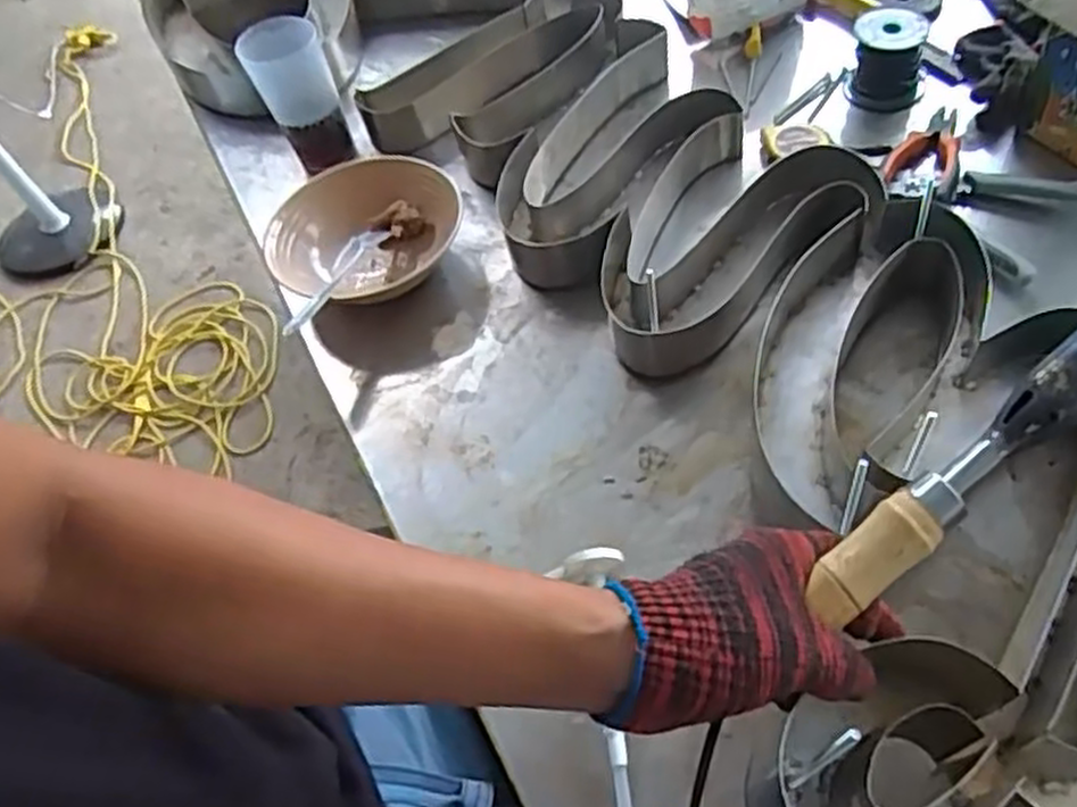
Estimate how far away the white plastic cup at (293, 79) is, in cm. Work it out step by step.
Endpoints: (266, 18), (309, 126)
Physical size ≈ 11.0 cm
Size in pixels = sqrt((309 - 266)^2 + (126 - 18)^2) = 116 px
Focal length ≈ 860 px
Distance from the camera = focal length * physical size / size in pixels = 860 * 11.0 / 116 = 81.6 cm
